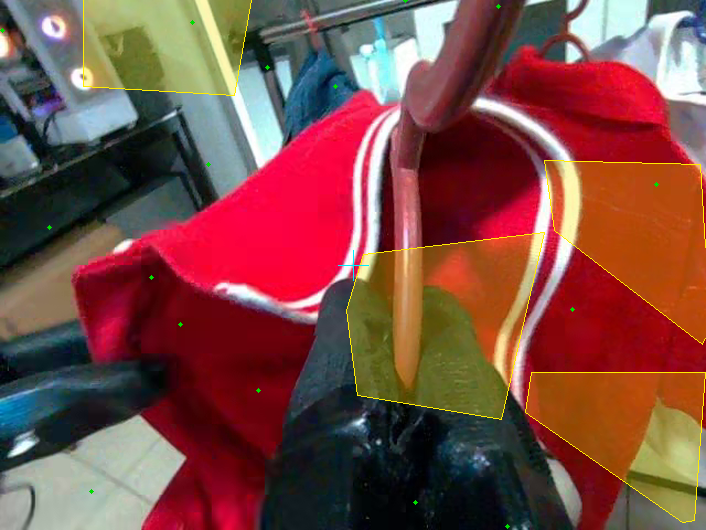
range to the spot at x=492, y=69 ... 0.057 metres
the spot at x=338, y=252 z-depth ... 0.108 metres
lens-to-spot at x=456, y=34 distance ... 0.056 metres
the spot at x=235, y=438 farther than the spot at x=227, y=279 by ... 0.077 metres
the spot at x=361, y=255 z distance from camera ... 0.104 metres
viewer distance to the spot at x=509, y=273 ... 0.103 metres
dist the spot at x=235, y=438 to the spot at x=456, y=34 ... 0.174 metres
